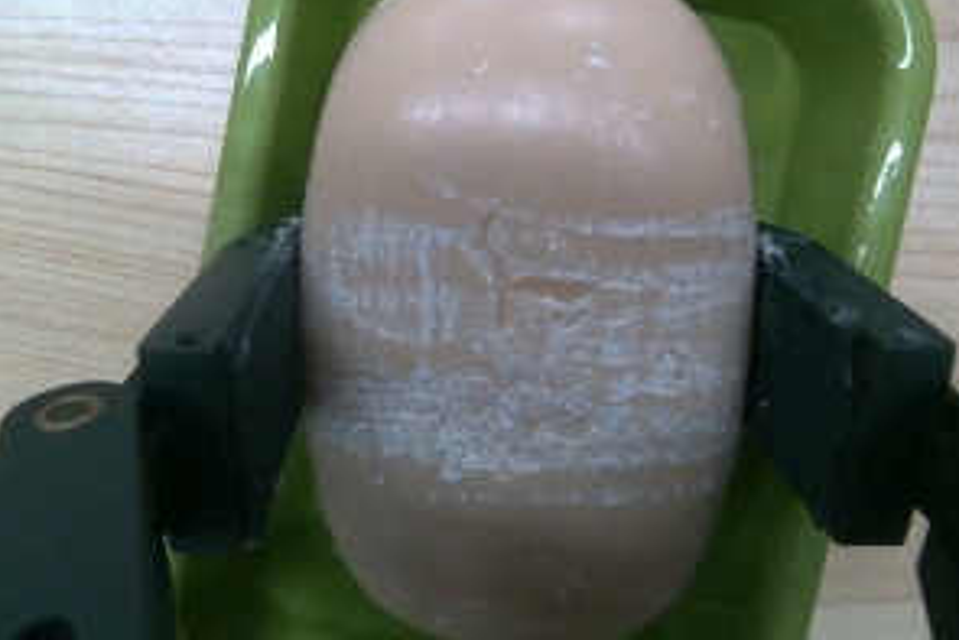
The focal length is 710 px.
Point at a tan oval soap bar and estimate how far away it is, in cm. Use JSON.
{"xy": [528, 209], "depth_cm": 7.1}
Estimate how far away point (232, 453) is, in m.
0.065
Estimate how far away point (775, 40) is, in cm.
11.0
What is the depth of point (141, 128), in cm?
12.9
